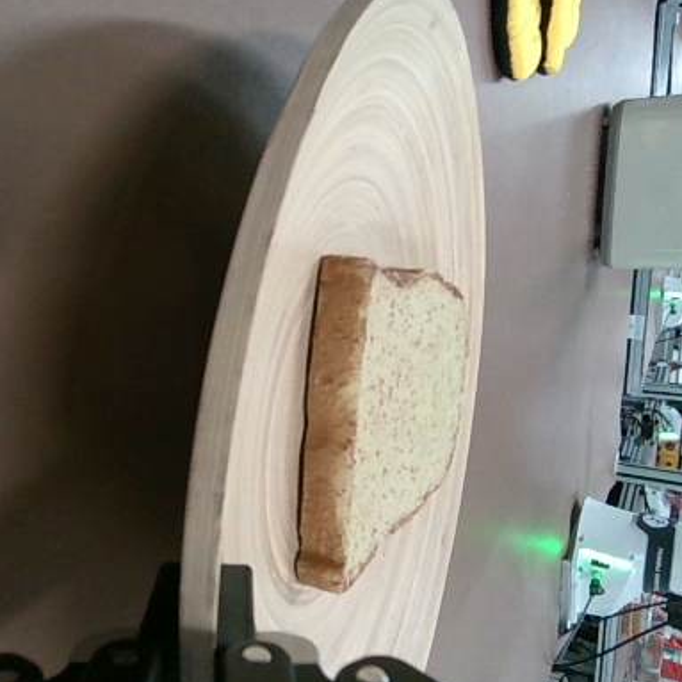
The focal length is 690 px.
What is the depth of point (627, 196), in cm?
99.2
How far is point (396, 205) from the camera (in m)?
0.271
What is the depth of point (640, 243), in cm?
99.9
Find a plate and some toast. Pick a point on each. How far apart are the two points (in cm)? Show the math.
Plate: at (387, 148), depth ≈ 24.9 cm
Toast: at (394, 406), depth ≈ 25.8 cm
Gap across the image ≈ 9.4 cm
Depth gap = 25.8 − 24.9 = 0.9 cm
Distance = √(gap across the image² + depth gap²) = √(9.4² + 0.9²) = 9.4 cm
